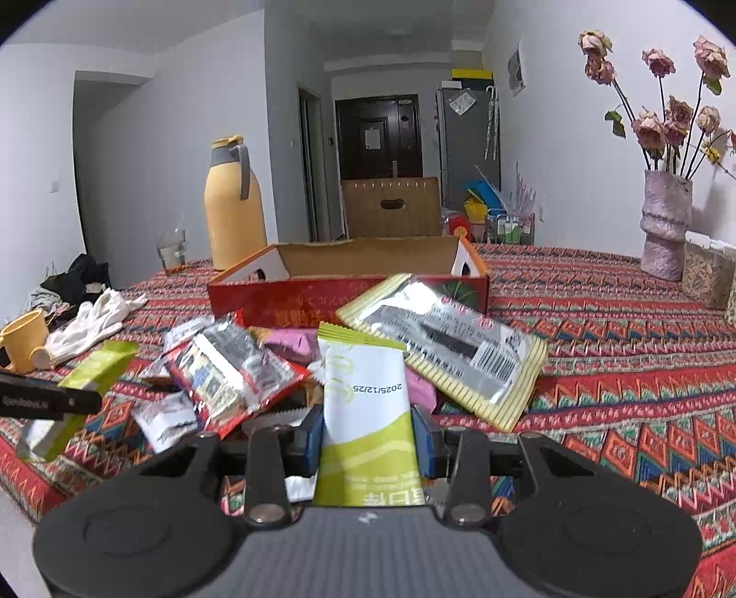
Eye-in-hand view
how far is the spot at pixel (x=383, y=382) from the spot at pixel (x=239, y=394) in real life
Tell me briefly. 0.12 m
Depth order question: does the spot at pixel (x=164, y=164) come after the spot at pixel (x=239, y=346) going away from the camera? Yes.
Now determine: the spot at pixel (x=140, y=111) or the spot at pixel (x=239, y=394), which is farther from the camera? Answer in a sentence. The spot at pixel (x=140, y=111) is the more distant one.
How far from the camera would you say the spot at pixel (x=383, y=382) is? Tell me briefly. Approximately 0.15 m.
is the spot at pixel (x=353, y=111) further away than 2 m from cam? Yes.
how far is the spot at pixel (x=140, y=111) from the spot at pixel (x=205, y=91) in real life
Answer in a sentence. They're about 0.88 m apart.
